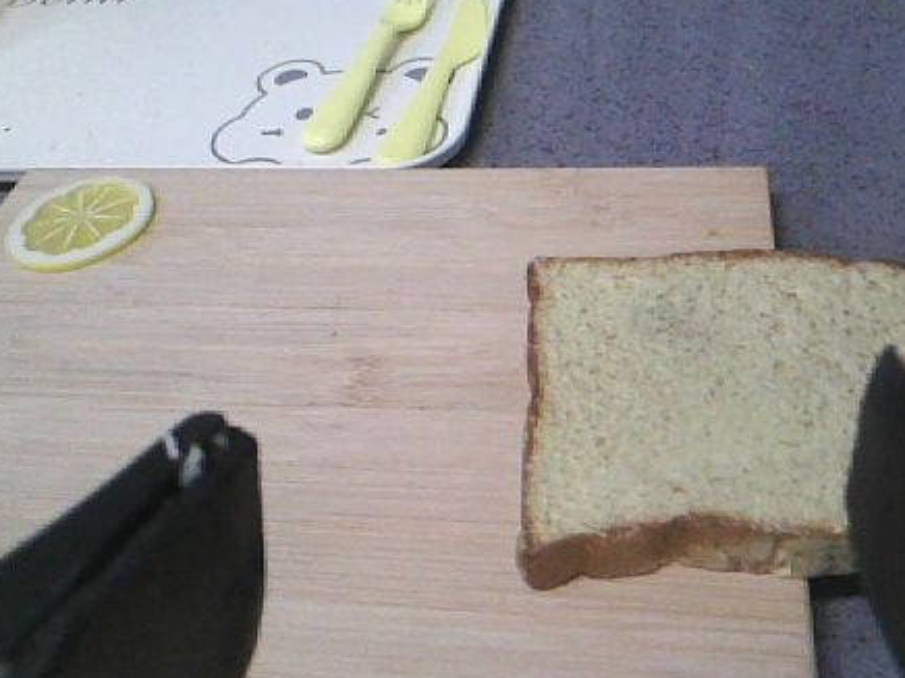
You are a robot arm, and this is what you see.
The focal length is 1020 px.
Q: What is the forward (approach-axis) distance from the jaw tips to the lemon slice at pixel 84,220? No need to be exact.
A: ~0.30 m.
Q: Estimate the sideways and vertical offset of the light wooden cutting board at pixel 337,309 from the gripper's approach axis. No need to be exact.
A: Left: 0.08 m; down: 0.10 m.
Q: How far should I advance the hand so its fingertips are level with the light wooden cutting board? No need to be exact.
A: ~0.24 m.
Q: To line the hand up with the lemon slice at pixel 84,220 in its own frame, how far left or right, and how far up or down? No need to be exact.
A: Left: 0.19 m; down: 0.09 m.
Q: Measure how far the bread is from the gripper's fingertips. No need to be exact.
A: ~0.21 m.
